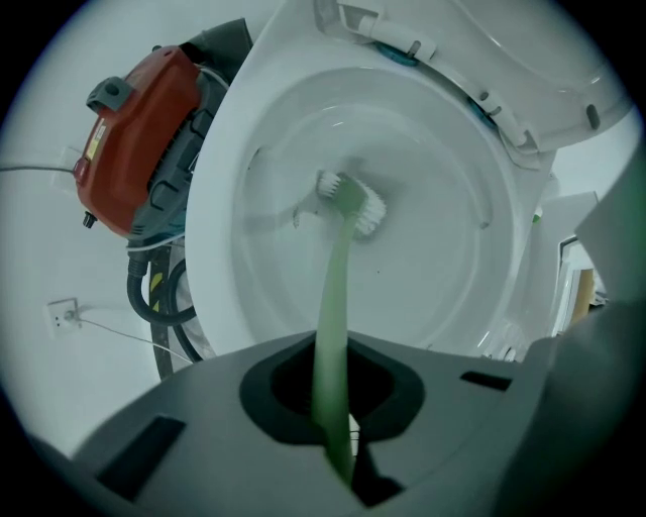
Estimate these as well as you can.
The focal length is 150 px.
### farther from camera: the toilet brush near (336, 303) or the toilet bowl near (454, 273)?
The farther one is the toilet bowl.

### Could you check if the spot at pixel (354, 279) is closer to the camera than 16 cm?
No.

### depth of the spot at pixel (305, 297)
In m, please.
Close to 0.188 m.

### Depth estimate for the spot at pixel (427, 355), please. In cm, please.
Approximately 6.1 cm.

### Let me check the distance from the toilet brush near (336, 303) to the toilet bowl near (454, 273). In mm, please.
Roughly 218 mm.

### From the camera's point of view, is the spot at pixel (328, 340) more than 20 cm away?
No.

